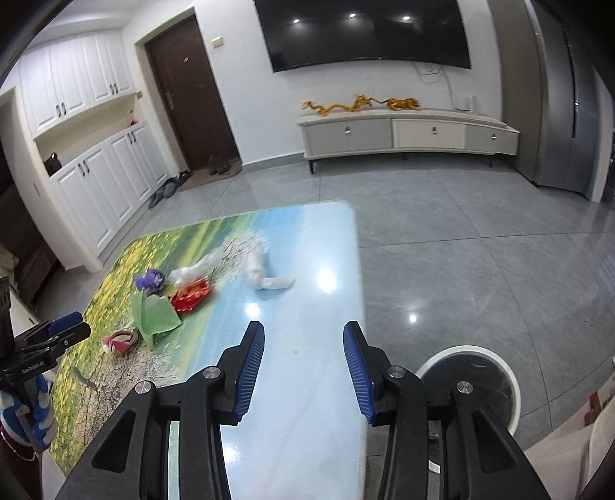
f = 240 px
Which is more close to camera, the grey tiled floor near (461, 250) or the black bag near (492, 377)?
black bag
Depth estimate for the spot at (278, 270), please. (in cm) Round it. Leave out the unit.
32
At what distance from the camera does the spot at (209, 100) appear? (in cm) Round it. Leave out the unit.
195
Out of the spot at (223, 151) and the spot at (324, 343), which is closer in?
spot at (324, 343)
